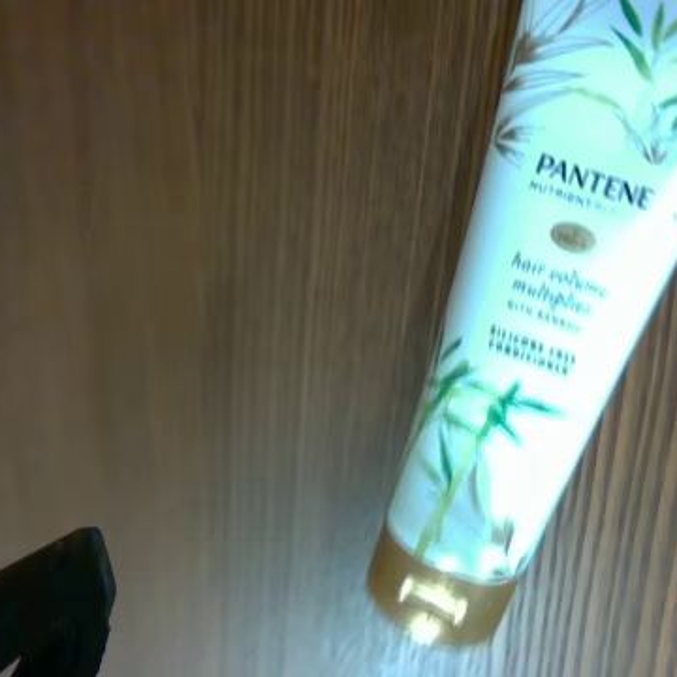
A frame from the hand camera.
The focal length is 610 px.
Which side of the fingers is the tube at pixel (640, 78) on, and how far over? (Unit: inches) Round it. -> 2 in right to line up with the tube at pixel (640, 78).
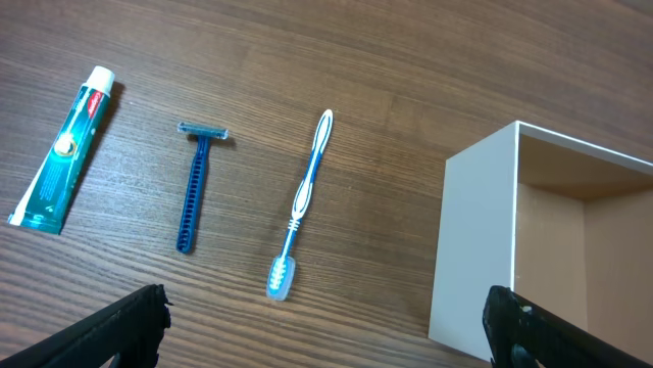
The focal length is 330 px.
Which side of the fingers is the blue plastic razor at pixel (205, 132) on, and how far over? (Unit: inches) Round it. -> 4 in left to line up with the blue plastic razor at pixel (205, 132).
